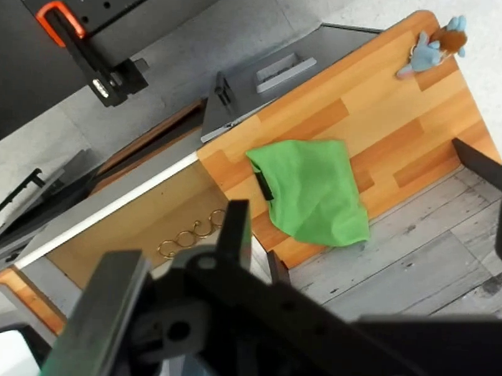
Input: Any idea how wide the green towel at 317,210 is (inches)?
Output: 5.4
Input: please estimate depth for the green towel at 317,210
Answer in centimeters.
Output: 68.5
